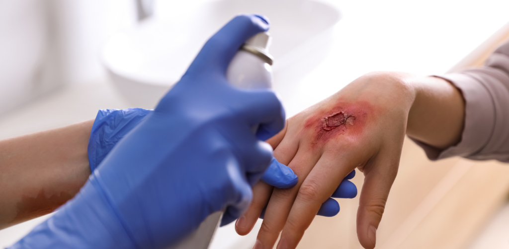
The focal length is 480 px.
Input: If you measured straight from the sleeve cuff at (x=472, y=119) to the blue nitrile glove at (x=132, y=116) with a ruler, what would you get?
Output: 12.5 in
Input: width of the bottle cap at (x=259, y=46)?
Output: 0.8 in
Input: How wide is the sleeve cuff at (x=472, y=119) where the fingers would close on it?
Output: 3.2 in
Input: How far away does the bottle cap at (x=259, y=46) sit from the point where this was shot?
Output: 11.1 in
